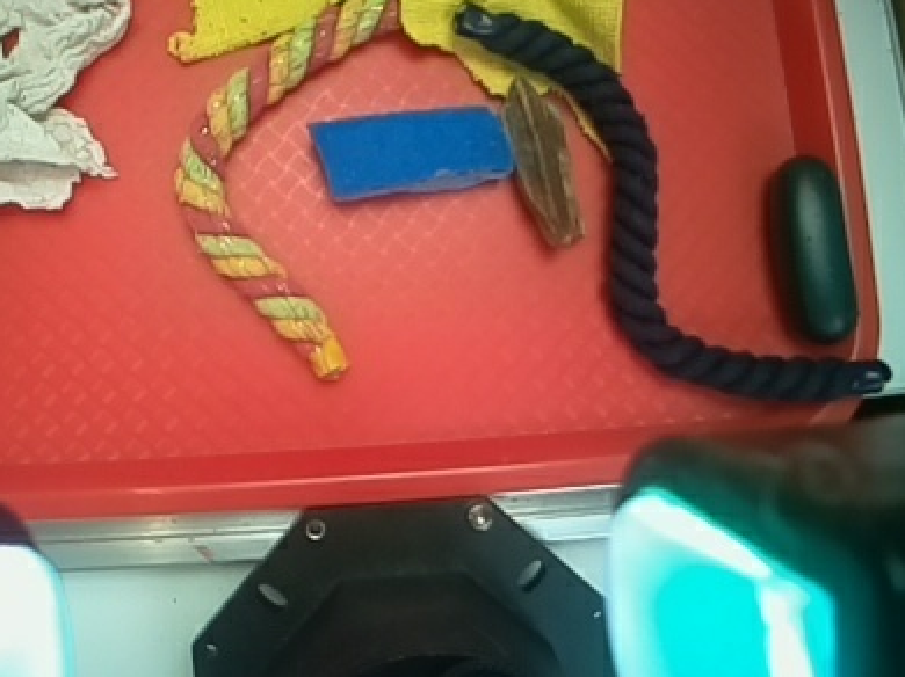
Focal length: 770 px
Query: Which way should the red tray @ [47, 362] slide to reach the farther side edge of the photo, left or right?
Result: right
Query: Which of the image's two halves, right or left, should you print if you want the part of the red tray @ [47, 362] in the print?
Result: left
